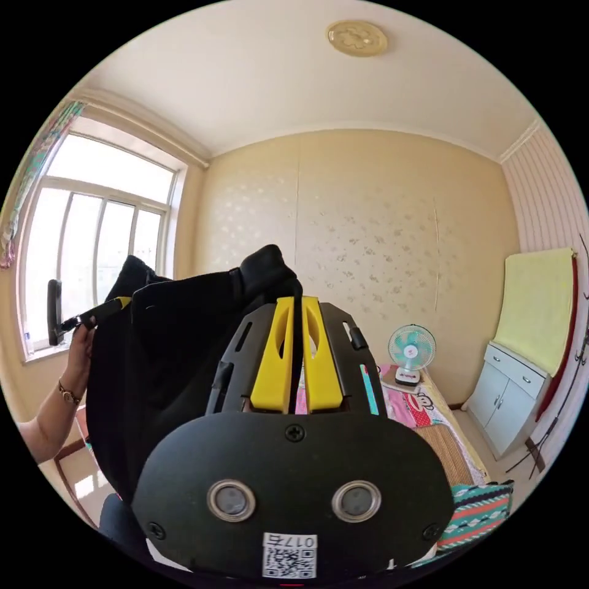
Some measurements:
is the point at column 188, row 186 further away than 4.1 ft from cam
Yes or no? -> Yes.
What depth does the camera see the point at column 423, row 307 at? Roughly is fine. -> Looks like 4 ft.
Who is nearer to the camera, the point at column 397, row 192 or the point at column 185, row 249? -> The point at column 397, row 192 is in front.
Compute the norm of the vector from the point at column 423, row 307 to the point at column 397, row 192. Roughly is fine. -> roughly 4 ft
